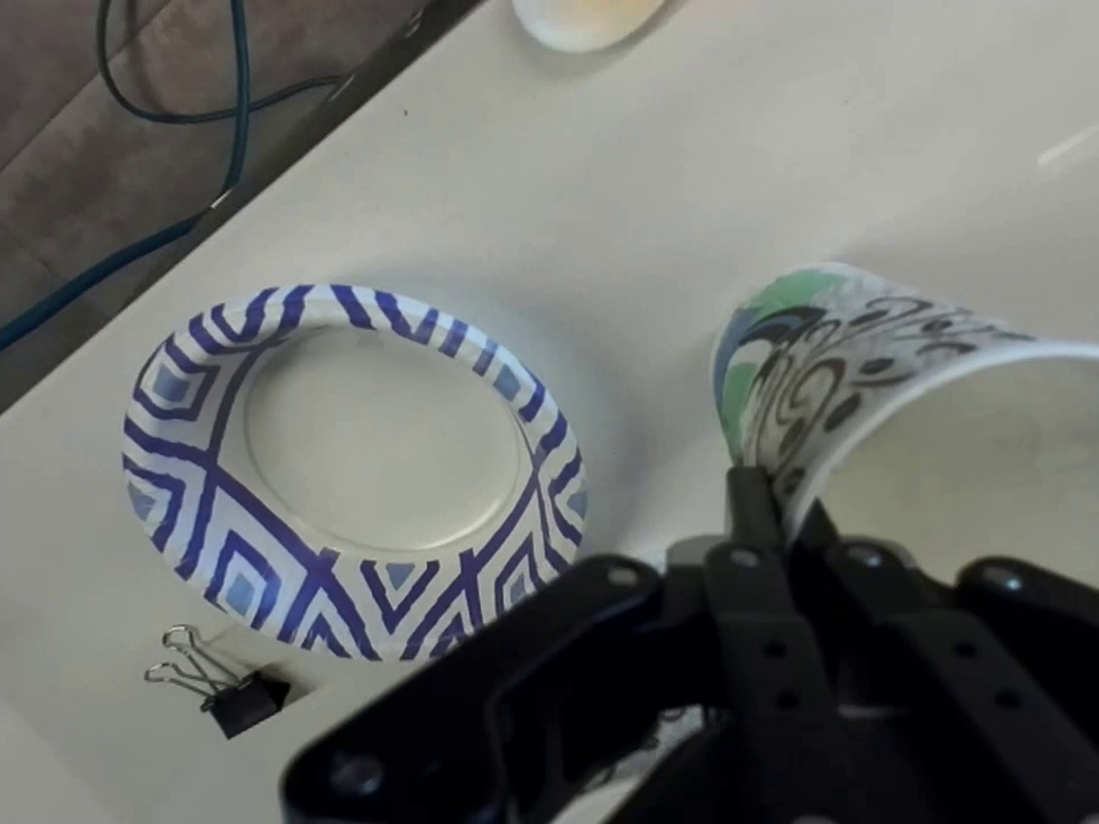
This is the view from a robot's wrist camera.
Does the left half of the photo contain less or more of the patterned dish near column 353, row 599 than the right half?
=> more
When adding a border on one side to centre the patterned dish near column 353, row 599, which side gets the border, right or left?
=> left
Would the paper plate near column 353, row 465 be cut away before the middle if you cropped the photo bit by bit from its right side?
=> no
